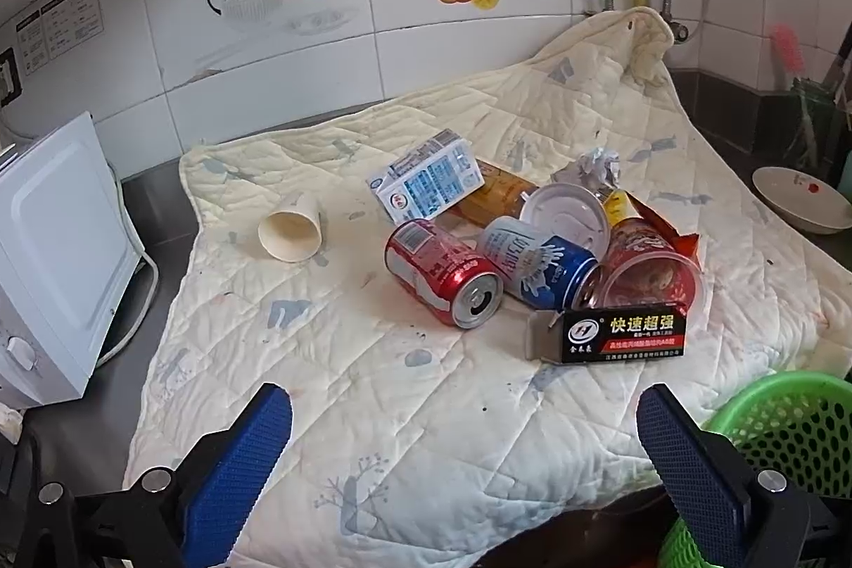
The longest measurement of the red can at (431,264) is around 12cm.
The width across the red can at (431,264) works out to 6cm.
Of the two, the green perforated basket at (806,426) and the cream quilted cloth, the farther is the green perforated basket.
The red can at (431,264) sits 37cm from the camera.
